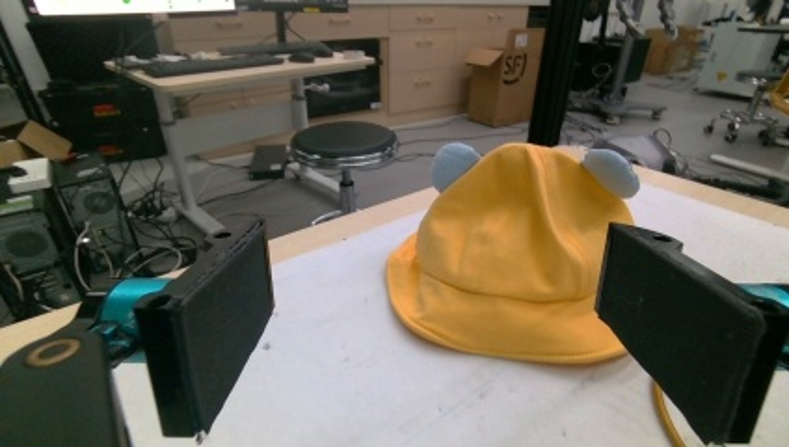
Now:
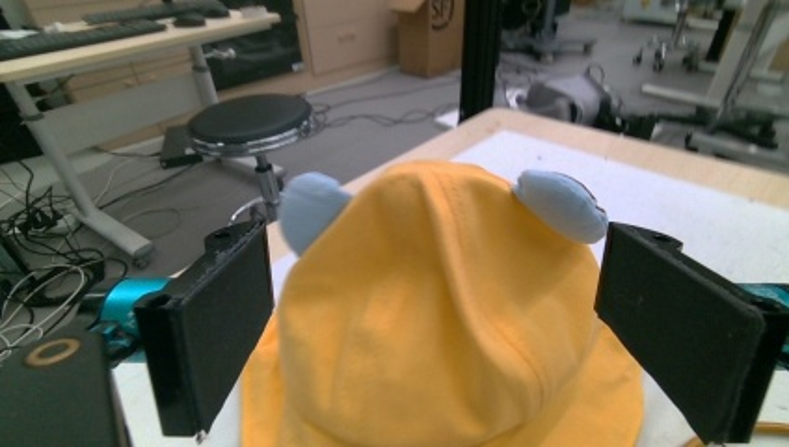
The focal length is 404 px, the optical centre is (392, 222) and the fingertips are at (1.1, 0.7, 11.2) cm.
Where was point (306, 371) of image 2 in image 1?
[443, 254]
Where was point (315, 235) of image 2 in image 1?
[455, 178]
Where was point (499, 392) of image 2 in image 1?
[565, 267]
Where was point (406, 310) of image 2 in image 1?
[509, 223]
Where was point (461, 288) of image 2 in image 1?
[546, 210]
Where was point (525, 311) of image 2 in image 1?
[582, 233]
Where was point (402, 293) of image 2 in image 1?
[507, 215]
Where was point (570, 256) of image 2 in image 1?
[614, 210]
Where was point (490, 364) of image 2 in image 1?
[561, 249]
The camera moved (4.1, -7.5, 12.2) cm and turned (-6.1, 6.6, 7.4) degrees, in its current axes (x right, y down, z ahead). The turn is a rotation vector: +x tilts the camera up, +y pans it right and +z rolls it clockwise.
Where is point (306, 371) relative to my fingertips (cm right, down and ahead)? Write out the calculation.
In image 1: (443, 254)
Lens distortion: small
Without the rotation = (443, 254) rotated by (6.1, -6.6, -7.4) degrees = (397, 207)
Shift in y = 207 - 371 = -164 px
Pixels from centre = 207 - 222 = -15 px
Depth = (focal length * move down - pixels from centre * move ahead) / shift = (404 * (-7.5) - (-15) * 12.2) / (-164) = (-3030 - (-183)) / (-164) = -2847 / (-164) = 17.4 cm
Right of the camera = (x - centre x) * depth / focal length = (306 - 392) * 17.4 / 404 = -3.7 cm
Down from the camera = (y - centre y) * depth / focal length = (371 - 222) * 17.4 / 404 = 6.4 cm
Offset = (right, down, depth) - fingertips = (-3.7, 6.4, 17.4) - (1.1, 0.7, 11.2) = (-4.8, 5.7, 6.2) cm
Between the fingers? no
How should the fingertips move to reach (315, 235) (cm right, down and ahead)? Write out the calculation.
In image 1: (455, 178)
Lens distortion: small
Without the rotation = (455, 178) rotated by (6.1, -6.6, -7.4) degrees = (400, 130)
Shift in y = 130 - 235 = -105 px
Pixels from centre = 130 - 222 = -92 px
Depth = (focal length * move down - pixels from centre * move ahead) / shift = (404 * (-7.5) - (-92) * 12.2) / (-105) = (-3030 - (-1122.4)) / (-105) = -1907.6 / (-105) = 18.2 cm
Right of the camera = (x - centre x) * depth / focal length = (315 - 392) * 18.2 / 404 = -3.5 cm
Down from the camera = (y - centre y) * depth / focal length = (235 - 222) * 18.2 / 404 = 0.6 cm
Offset = (right, down, depth) - fingertips = (-3.5, 0.6, 18.2) - (1.1, 0.7, 11.2) = (-4.6, -0.1, 7.0) cm
Between the fingers? no
